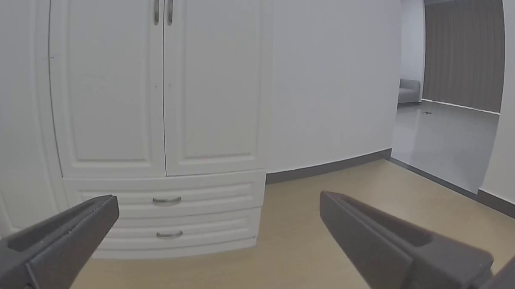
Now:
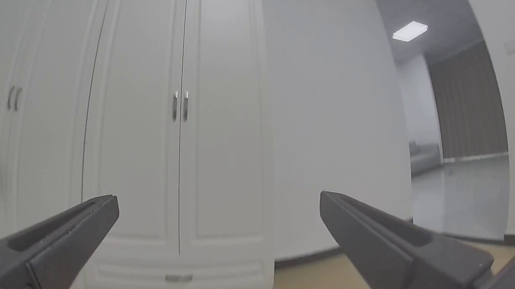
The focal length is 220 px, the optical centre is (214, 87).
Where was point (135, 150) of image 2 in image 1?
[110, 61]
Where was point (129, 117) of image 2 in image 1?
[101, 23]
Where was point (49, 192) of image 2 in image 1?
[18, 121]
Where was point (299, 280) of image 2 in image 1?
[281, 198]
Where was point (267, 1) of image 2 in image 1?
out of view
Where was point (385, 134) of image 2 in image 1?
[379, 63]
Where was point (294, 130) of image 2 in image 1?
[289, 45]
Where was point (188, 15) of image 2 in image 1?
out of view
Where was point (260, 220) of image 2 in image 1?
[252, 141]
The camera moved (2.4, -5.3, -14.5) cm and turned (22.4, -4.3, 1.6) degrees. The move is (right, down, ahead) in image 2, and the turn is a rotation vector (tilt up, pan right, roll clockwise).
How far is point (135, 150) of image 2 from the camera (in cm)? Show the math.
In image 1: (110, 61)
Lens distortion: too large to triangulate
Depth by eye ~ 84.0 cm
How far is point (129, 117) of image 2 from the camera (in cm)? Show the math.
In image 1: (101, 23)
Lens distortion: too large to triangulate
Depth by eye ~ 87.2 cm
